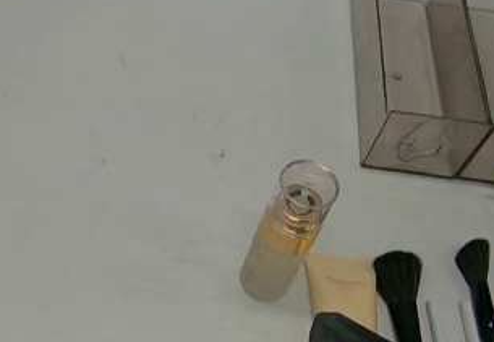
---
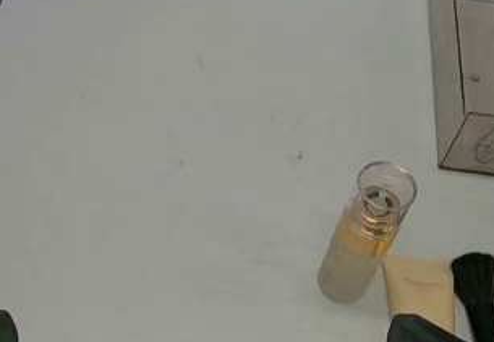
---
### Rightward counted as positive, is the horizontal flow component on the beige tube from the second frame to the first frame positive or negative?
negative

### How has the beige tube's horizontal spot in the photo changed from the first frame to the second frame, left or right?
right

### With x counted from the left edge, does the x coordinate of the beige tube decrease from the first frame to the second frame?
no

